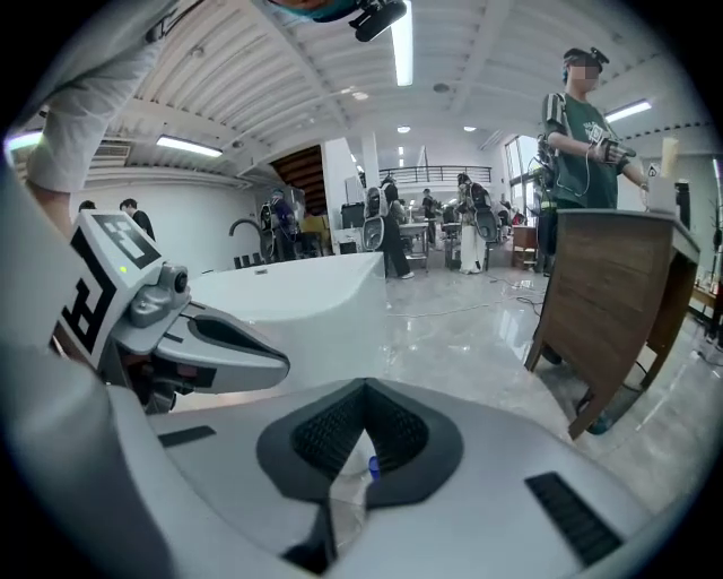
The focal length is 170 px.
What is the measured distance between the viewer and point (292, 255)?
8.594 feet

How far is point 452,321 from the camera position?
1.191 m

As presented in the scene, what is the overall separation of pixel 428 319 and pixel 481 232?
1635 millimetres

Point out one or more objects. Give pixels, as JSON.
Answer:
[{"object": "brown wooden cabinet", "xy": [615, 304]}, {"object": "green shirt", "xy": [582, 124]}]

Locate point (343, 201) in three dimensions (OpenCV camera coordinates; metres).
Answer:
(-0.529, -2.133, 3.766)

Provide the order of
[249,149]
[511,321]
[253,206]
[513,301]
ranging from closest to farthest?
[511,321]
[513,301]
[249,149]
[253,206]

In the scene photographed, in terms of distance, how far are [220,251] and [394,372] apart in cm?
461.3

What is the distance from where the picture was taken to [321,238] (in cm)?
322.0

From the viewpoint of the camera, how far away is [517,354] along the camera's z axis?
2.436ft

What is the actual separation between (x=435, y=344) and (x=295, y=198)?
383.7 cm

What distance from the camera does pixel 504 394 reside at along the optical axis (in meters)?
0.550

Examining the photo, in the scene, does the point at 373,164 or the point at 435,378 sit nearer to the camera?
the point at 435,378

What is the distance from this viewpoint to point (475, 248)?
213.8 centimetres

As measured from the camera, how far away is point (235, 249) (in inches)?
146.53

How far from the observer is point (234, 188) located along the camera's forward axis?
3.409 m

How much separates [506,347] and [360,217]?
3083mm

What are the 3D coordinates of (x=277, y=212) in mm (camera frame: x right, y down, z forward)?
(-1360, -1216, 2301)

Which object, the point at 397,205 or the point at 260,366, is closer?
the point at 260,366
